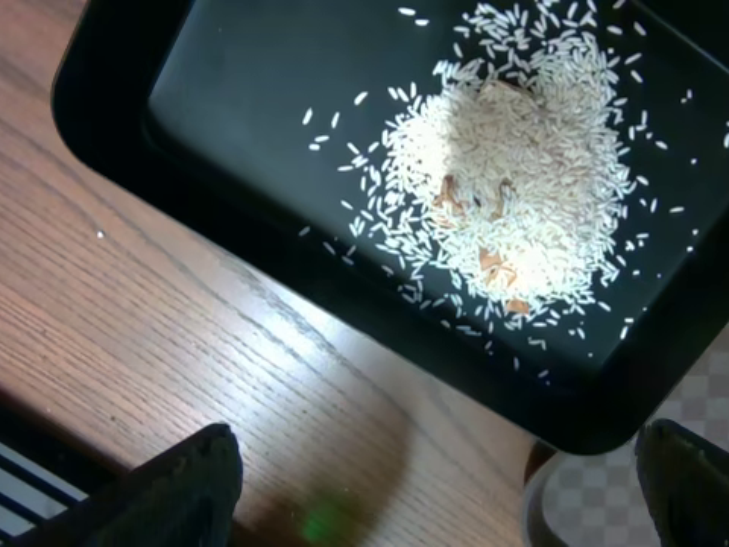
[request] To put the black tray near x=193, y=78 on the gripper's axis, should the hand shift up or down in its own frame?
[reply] up
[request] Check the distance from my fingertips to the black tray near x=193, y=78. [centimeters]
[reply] approximately 20.2 cm
